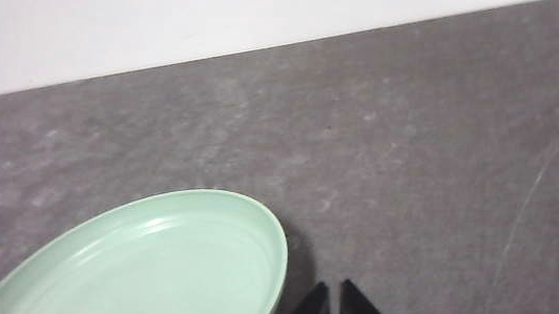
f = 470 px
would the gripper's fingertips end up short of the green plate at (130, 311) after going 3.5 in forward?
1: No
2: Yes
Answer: 2
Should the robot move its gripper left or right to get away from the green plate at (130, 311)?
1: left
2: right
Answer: 2
